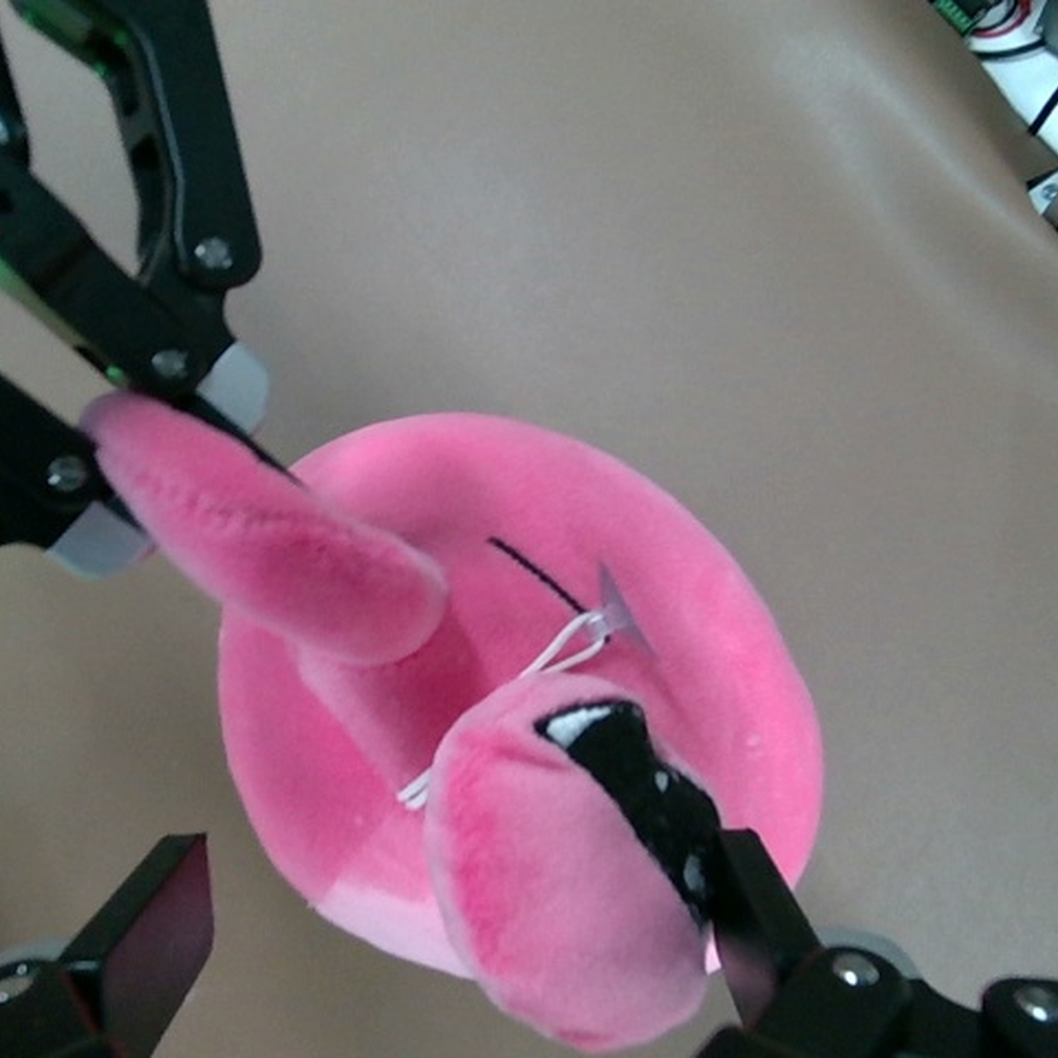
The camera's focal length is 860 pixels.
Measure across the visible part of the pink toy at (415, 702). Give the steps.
True size ≈ 13.2 cm
Endpoints: (236, 778), (737, 566)
Size in the image = √((737 − 236)² + (778 − 566)²) = 544 px
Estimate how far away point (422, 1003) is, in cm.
54.3
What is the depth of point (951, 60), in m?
0.584
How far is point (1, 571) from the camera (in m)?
0.685
